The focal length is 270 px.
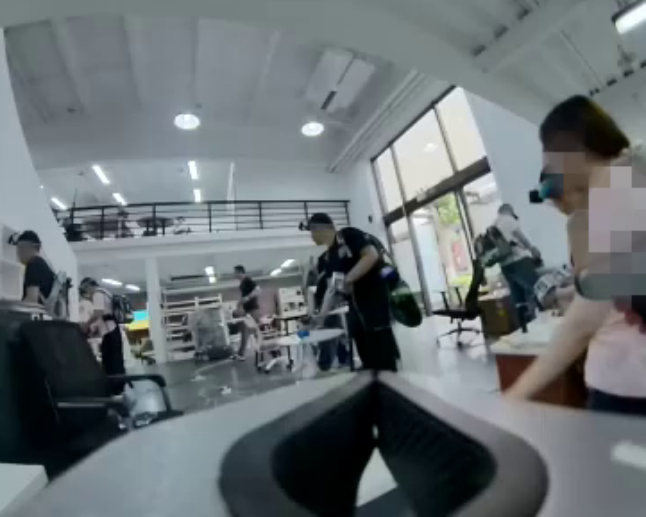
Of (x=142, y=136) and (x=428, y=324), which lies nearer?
(x=428, y=324)

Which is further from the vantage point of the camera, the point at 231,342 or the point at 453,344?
the point at 231,342

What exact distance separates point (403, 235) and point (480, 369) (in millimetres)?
4538

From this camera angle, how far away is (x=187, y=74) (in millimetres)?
4692

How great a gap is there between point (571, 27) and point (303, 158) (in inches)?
274.15

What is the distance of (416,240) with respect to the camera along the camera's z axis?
5.898m

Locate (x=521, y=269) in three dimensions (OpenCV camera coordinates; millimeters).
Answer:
(2203, 154, 2524)

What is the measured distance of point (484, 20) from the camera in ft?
4.287

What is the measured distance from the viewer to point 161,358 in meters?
5.476

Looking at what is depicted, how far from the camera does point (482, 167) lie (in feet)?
13.468

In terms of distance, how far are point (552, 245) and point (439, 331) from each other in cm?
221.1

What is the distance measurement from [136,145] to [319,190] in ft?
16.467

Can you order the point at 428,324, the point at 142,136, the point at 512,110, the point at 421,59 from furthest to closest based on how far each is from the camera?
the point at 142,136
the point at 428,324
the point at 512,110
the point at 421,59

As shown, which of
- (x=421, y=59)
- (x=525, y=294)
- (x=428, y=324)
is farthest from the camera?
(x=428, y=324)

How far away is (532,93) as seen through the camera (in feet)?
6.571

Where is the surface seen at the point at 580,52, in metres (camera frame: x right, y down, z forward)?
(2.296, -1.893, 1.360)

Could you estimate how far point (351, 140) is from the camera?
6.544m

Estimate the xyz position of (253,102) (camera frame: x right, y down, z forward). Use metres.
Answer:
(-1.755, -3.654, 5.819)

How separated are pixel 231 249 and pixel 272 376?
387.9 cm

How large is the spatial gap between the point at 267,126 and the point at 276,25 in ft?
20.150

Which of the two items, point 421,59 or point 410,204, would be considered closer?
point 421,59

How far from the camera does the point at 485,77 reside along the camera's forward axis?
166.2 cm

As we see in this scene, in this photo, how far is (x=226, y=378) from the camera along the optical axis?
3655 mm
